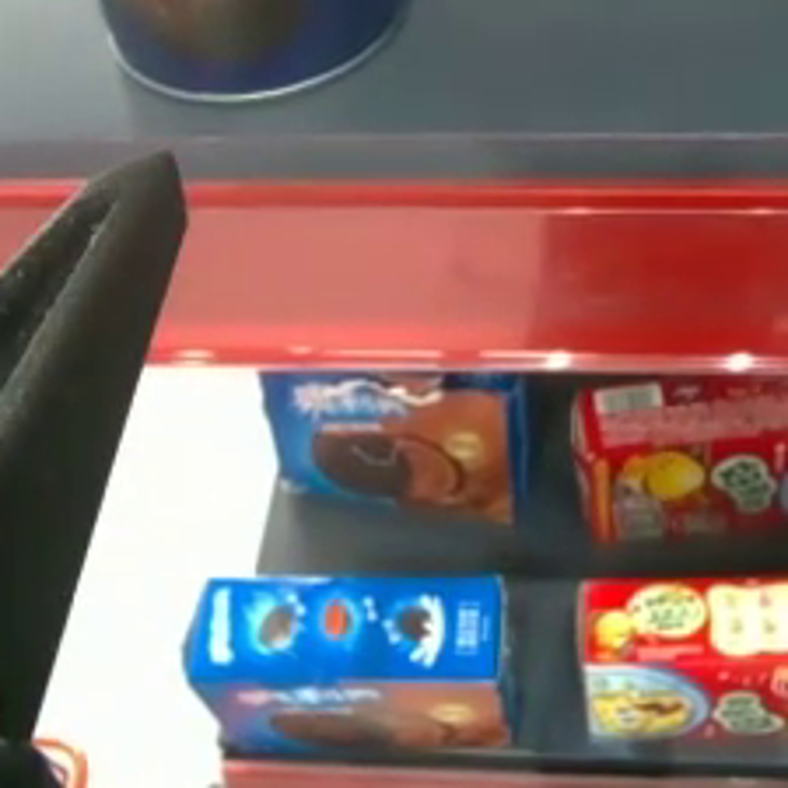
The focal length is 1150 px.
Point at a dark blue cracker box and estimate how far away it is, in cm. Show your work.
Location: (344, 663)
Edges: (187, 665), (506, 665)
Span in the image = 506 - 187 = 319 px
Physical span ≈ 13.4 cm
Distance = focal length × physical span / span in the image = 1150 × 13.4 / 319 = 48.3 cm
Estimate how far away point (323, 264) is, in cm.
21.9
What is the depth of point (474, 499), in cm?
59.7
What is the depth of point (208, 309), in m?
0.225
